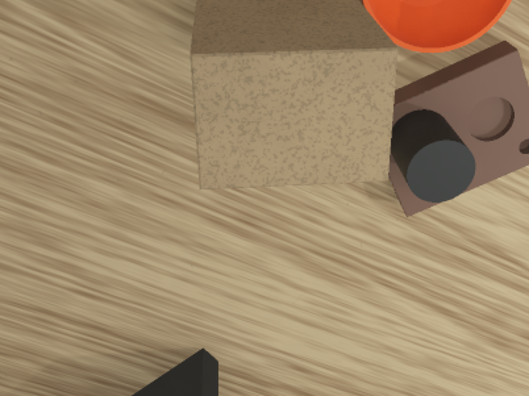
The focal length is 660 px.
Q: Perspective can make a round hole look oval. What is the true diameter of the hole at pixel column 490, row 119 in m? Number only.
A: 0.03
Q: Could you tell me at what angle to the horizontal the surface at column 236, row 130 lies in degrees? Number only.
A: 0
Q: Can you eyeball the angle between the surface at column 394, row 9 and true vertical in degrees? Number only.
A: 45
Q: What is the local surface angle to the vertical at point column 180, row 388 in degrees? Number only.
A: 0
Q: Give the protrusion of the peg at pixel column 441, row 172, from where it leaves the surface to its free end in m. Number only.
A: 0.04
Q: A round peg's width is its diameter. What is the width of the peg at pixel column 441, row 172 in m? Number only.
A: 0.04
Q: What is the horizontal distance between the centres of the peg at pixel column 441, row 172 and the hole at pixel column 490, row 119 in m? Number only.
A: 0.04
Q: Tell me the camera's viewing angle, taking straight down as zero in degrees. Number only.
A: 30
